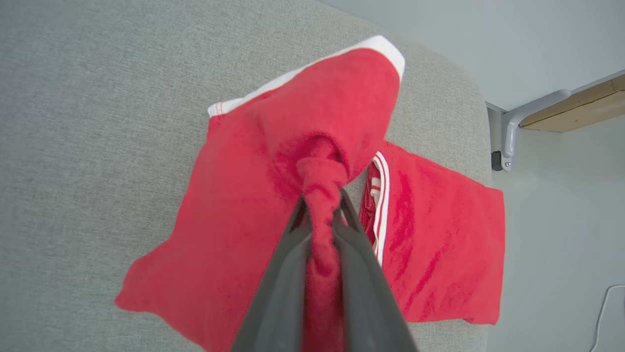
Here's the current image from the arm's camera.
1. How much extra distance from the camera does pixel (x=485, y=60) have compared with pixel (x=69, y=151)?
44.5 cm
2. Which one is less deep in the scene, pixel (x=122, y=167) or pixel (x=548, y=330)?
Pixel (x=122, y=167)
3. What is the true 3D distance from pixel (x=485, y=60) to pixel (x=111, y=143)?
80.0 cm
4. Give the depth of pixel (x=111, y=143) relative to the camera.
19.1 cm
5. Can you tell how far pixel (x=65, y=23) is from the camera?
19.5 cm
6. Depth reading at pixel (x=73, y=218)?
17.6 cm
